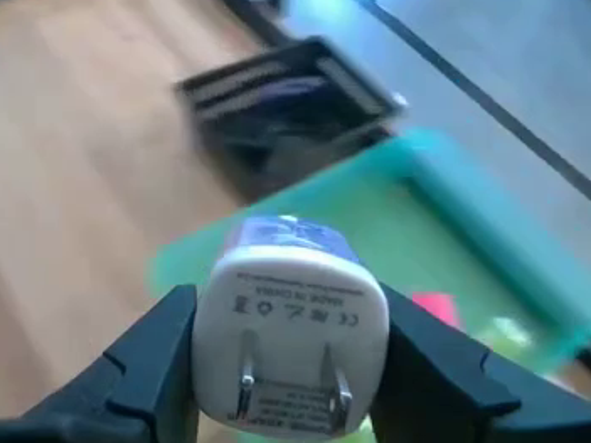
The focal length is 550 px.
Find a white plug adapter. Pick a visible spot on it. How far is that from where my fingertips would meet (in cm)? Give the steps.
Where the fingertips would meet: pixel (288, 303), depth ≈ 10.9 cm
White plug adapter: pixel (288, 337), depth ≈ 8.3 cm
Forward = object depth − fingertip depth = 8.3 − 10.9 = -2.6 cm
Right of the fingertips ≈ -0.2 cm
Down from the fingertips ≈ 0.1 cm
Straight-line distance = √(forward² + right² + down²) = √((-2.6)² + (-0.2)² + 0.1²) = 2.6 cm
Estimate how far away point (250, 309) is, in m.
0.082
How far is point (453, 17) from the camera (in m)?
2.175
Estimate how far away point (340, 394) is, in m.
0.079
